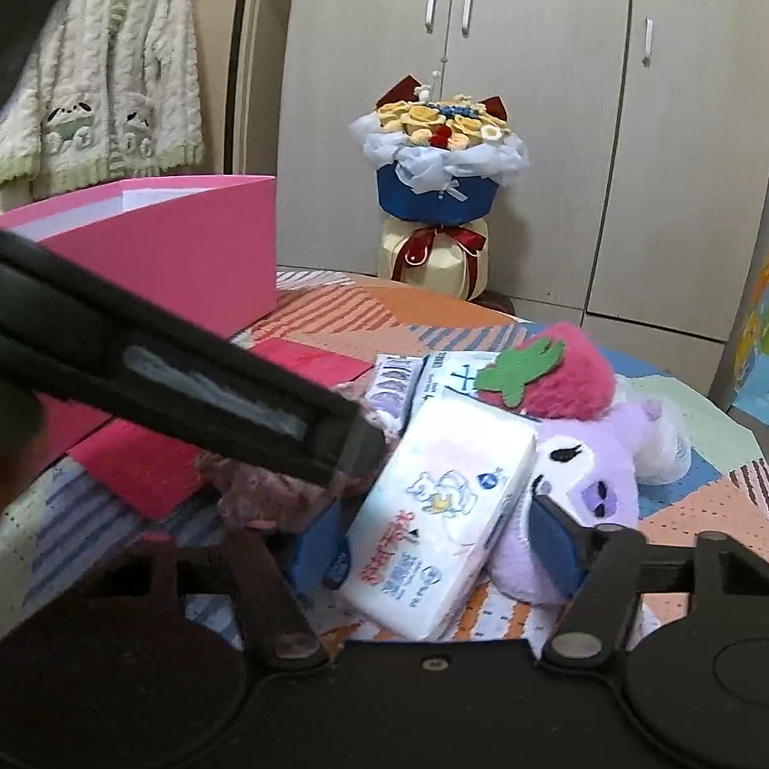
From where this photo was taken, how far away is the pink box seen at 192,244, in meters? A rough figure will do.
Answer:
0.26 meters.
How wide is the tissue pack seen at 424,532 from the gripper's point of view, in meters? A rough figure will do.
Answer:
0.04 meters.
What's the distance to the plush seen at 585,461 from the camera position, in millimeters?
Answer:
170 millimeters.
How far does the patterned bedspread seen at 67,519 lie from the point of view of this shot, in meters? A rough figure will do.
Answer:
0.16 meters.
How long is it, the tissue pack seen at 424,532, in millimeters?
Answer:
78 millimeters.
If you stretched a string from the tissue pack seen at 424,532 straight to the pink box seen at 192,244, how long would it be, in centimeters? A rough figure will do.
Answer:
23 centimeters.
